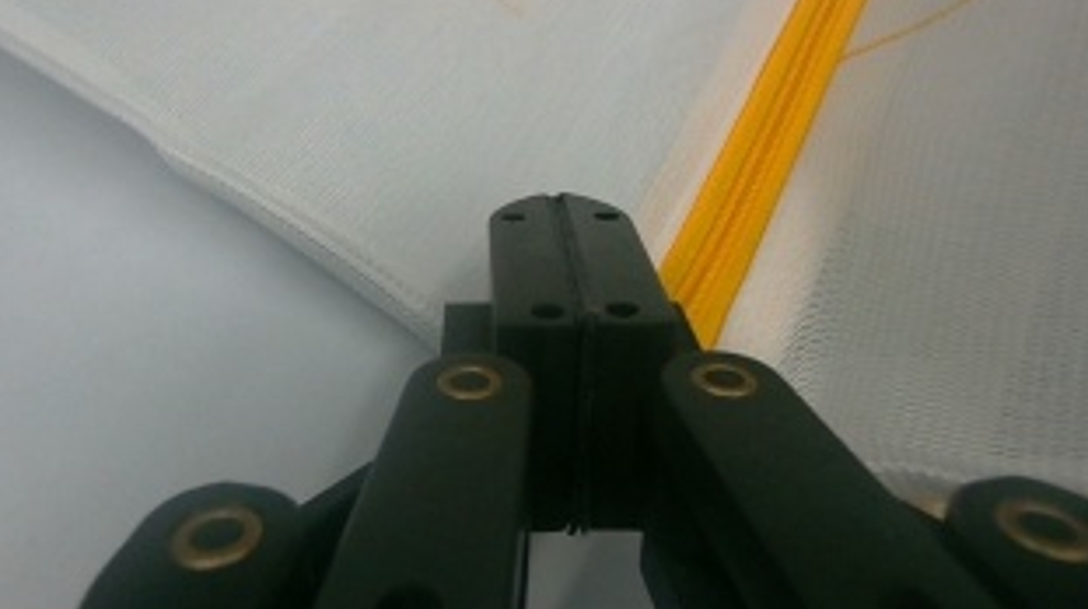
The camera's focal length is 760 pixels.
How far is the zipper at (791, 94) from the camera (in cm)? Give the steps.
Physical size: about 1.1 cm
Edge pixels: (757, 79), (817, 106)
Size in the image = sqrt((817 - 757)^2 + (106 - 79)^2) = 66 px
Distance = focal length * physical size / size in the image = 760 * 1.1 / 66 = 12.7 cm
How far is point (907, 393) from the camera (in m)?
0.101
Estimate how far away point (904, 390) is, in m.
0.101
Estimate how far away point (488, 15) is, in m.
0.140
